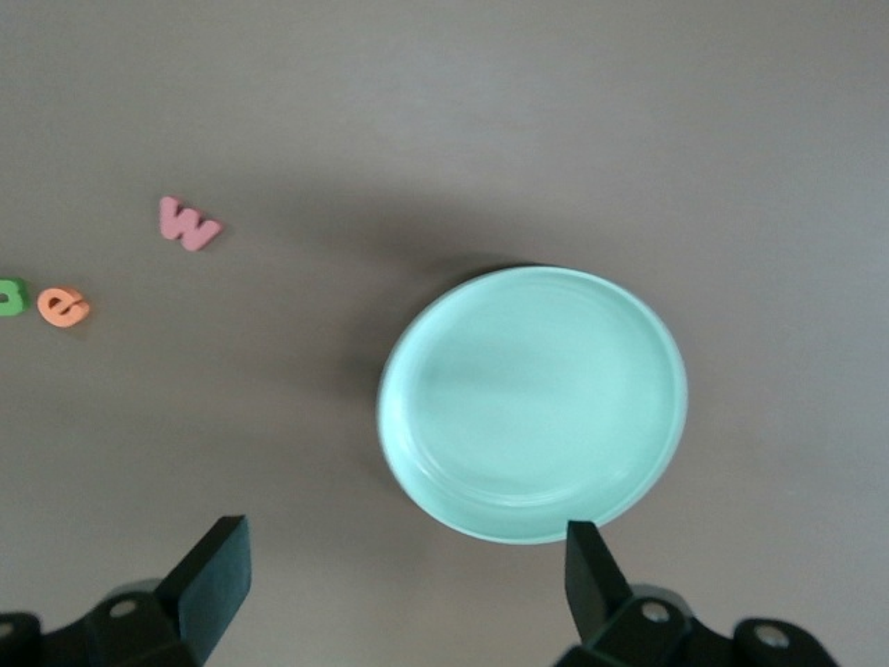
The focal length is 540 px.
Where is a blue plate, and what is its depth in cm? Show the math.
Location: (532, 403)
Endpoints: (378, 405), (685, 405)
Span in pixels = 685 - 378 = 307 px
Real span ≈ 19.9 cm
Depth = focal length * real span / span in pixels = 540 * 19.9 / 307 = 35.0 cm
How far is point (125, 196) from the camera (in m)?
0.33
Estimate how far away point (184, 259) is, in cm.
33.8
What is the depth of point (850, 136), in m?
0.32
